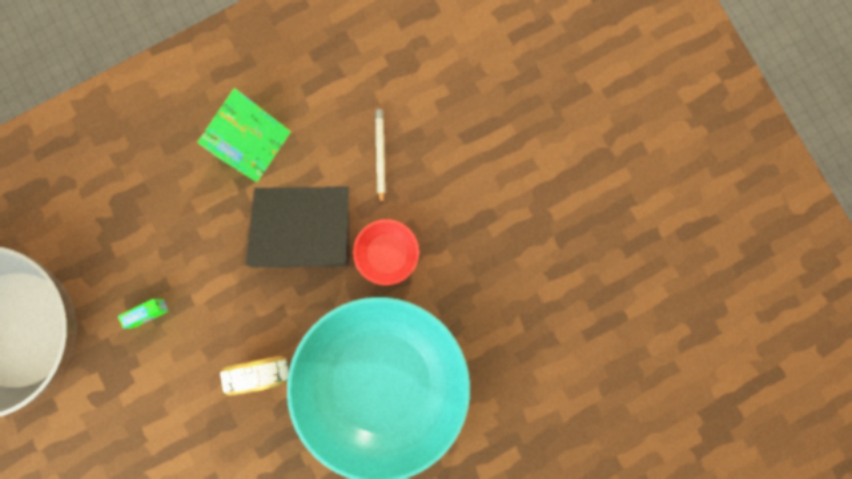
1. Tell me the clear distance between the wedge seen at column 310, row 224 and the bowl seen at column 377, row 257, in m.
0.009
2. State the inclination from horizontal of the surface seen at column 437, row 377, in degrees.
33
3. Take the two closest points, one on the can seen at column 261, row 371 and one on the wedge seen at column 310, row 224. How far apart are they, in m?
0.121
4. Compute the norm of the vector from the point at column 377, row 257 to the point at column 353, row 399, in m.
0.198
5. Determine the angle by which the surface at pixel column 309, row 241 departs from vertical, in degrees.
66
